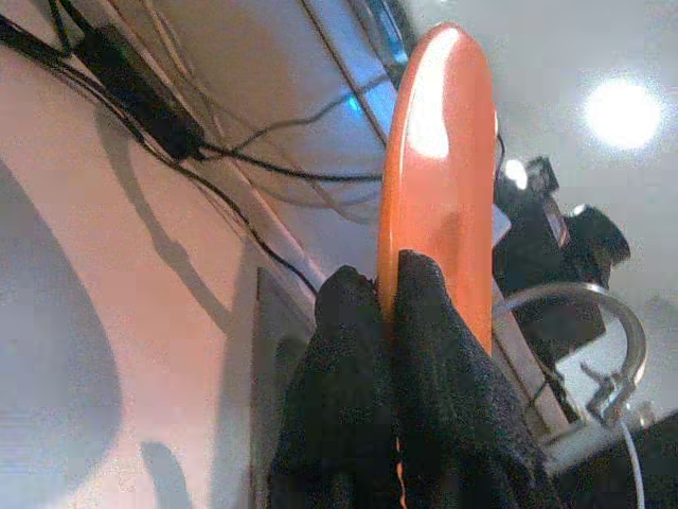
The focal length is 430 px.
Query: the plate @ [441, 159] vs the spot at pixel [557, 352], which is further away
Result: The spot at pixel [557, 352].
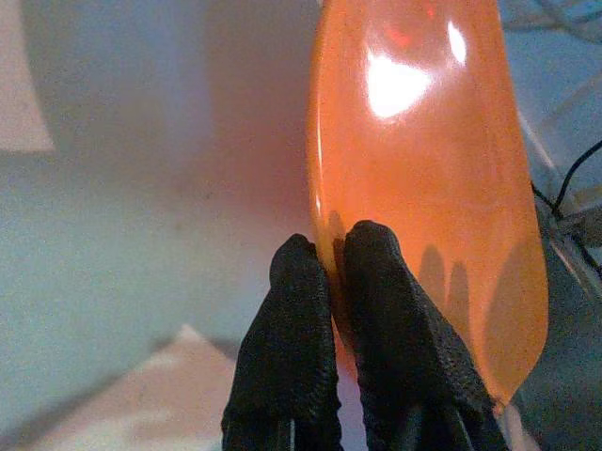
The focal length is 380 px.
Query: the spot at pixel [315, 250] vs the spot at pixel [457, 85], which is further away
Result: The spot at pixel [457, 85].
